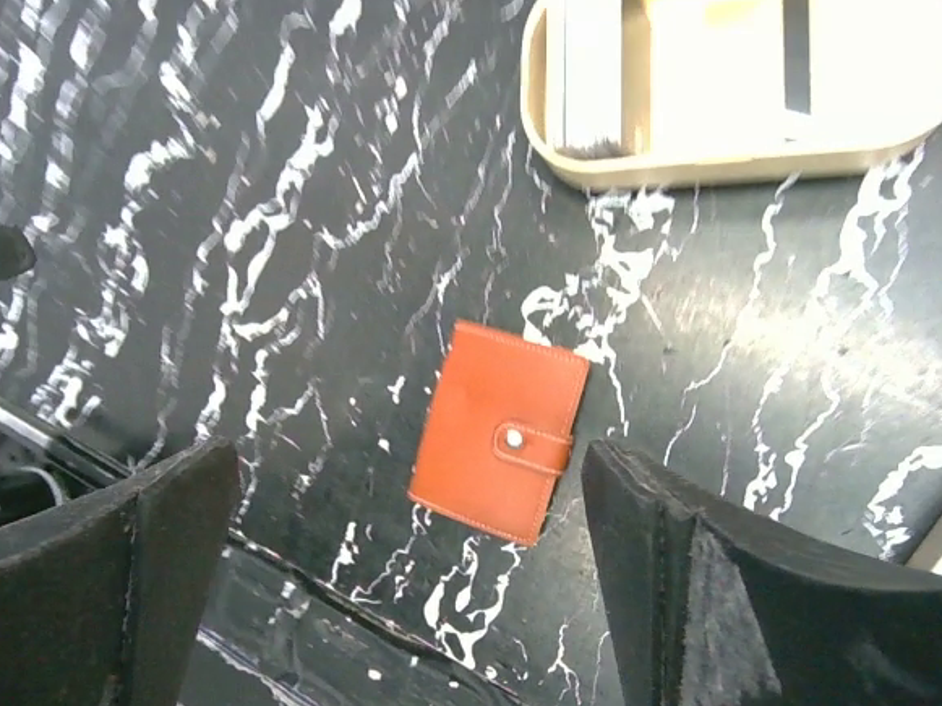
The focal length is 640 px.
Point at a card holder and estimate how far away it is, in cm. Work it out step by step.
Pixel: (495, 448)
Endpoints: (473, 524), (525, 341)
Size in the image = √((525 - 473)² + (524 - 341)²) = 190 px
Real size ≈ 10.1 cm
Distance = focal length · real size / size in the image = 640 · 10.1 / 190 = 34.0 cm
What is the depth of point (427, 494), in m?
0.354
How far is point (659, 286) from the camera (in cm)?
33.0
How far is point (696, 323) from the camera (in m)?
0.323
